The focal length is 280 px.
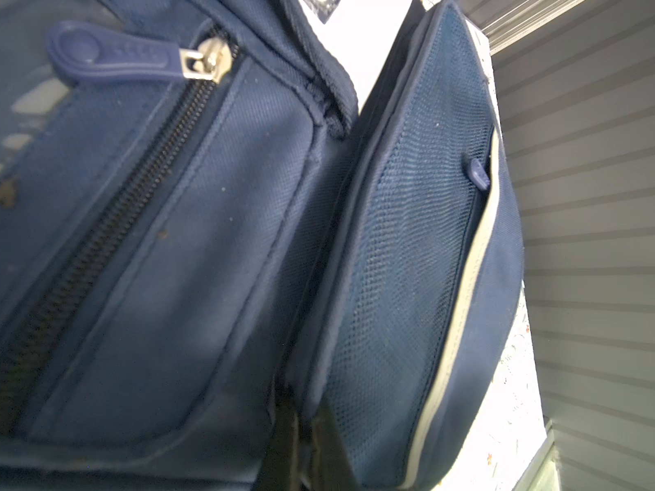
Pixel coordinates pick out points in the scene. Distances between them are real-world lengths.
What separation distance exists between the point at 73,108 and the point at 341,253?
0.08 metres

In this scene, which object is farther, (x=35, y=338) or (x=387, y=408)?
(x=387, y=408)

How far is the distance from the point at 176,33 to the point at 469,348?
18.9 cm

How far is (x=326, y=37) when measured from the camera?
0.313ft

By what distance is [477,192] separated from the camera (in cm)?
17.4

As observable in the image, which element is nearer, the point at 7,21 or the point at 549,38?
the point at 7,21

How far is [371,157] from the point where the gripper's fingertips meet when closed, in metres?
0.08

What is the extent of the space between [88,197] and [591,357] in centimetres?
73.2

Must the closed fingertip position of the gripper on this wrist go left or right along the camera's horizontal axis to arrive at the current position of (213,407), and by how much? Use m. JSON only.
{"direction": "left", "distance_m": 0.028}

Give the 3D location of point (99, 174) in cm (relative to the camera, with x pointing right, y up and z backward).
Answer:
(-5.7, 1.7, -6.4)

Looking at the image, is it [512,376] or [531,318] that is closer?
[512,376]

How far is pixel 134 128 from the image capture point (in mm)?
68

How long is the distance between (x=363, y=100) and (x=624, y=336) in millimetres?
646

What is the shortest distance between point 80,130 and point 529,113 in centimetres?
71.8

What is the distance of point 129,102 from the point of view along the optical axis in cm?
6.8

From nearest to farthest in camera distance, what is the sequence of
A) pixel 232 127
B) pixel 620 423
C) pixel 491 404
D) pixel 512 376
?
pixel 232 127 < pixel 491 404 < pixel 512 376 < pixel 620 423

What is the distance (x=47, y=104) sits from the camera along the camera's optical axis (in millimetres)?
61

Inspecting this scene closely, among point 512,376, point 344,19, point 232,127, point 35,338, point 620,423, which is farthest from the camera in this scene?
point 620,423

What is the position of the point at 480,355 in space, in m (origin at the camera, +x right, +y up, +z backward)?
(0.091, -0.062, -0.176)

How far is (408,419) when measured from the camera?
0.13 metres

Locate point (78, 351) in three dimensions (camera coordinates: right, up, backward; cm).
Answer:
(-6.2, -2.5, -6.3)

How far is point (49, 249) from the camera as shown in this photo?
5.9cm

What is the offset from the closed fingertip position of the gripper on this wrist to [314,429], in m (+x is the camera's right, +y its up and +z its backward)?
(0.006, 0.005, 0.021)

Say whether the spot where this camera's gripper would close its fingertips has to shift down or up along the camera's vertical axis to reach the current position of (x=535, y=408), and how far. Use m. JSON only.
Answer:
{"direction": "down", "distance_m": 0.219}

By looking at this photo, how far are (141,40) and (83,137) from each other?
28 mm

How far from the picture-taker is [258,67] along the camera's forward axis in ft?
0.29

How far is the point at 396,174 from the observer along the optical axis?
0.10m
